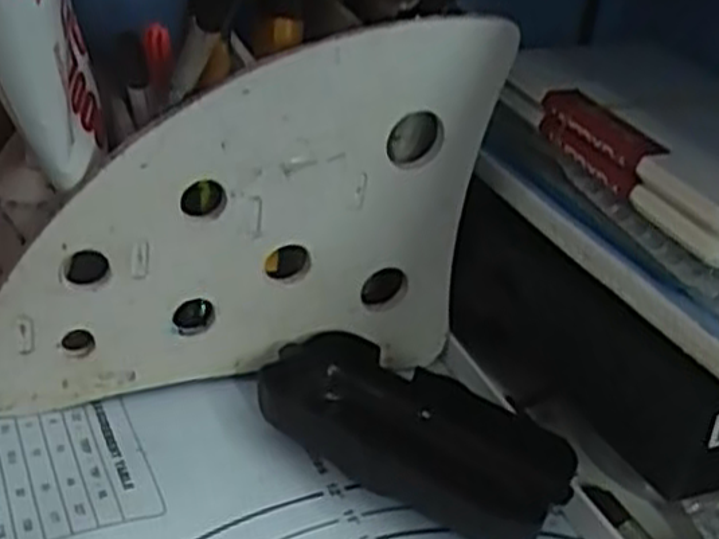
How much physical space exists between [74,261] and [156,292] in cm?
3.0

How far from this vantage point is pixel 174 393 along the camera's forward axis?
13.74 inches

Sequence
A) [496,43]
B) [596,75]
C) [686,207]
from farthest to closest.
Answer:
[596,75]
[496,43]
[686,207]

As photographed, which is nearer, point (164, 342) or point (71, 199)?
point (71, 199)

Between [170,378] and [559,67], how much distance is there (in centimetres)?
18.0

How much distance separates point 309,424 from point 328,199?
0.081 meters

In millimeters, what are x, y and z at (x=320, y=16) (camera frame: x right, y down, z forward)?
(-14, -88, 333)

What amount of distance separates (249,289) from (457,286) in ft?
0.272

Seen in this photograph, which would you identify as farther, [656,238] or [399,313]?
[399,313]

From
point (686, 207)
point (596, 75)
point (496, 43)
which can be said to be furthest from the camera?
point (596, 75)

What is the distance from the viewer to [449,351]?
39.0cm

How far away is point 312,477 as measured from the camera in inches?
12.89

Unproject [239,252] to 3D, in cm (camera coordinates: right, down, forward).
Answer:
(-4.2, -0.6, 32.8)

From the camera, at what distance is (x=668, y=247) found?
0.291m

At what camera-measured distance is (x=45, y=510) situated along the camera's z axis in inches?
11.70

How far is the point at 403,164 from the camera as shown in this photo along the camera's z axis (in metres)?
0.335

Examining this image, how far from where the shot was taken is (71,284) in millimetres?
314

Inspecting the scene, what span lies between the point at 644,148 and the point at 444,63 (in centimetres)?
7.1

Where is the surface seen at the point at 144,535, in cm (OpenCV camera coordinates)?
(-6.7, 8.3, 29.2)

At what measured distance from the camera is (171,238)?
1.030 ft

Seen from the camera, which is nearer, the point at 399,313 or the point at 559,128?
the point at 559,128

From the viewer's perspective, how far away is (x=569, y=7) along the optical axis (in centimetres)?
39.4

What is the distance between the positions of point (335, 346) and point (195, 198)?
8.4 cm
